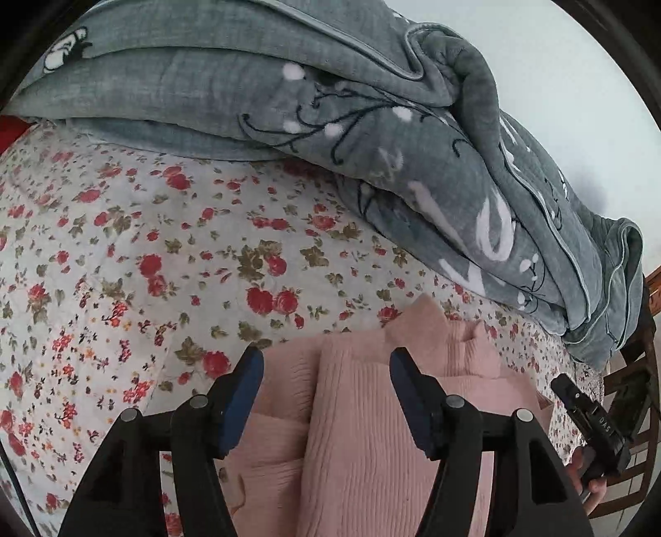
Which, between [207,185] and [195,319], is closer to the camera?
[195,319]

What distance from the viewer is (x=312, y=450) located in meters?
0.126

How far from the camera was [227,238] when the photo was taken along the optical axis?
0.200m

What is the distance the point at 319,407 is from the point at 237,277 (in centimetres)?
11.3

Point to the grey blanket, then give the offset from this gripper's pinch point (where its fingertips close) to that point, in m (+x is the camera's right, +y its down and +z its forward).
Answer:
[413, 174], offset (0.078, -0.135, 0.070)

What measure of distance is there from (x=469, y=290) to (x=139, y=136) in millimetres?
447

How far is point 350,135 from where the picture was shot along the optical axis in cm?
18.5

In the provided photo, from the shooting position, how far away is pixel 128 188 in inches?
6.85

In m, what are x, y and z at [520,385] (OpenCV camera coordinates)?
(0.247, 0.125, 0.237)

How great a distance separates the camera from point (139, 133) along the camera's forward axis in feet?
0.599

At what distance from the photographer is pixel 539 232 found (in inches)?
9.66

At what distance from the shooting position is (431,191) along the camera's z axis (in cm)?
21.0

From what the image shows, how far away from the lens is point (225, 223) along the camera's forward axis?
0.674ft

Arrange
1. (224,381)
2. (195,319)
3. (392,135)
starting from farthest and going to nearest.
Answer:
(392,135) → (195,319) → (224,381)

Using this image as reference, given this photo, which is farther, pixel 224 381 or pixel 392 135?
pixel 392 135

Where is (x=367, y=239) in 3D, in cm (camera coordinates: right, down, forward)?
(4.3, -5.0, 26.1)

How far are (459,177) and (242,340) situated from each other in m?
0.231

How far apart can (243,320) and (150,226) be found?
0.113 m
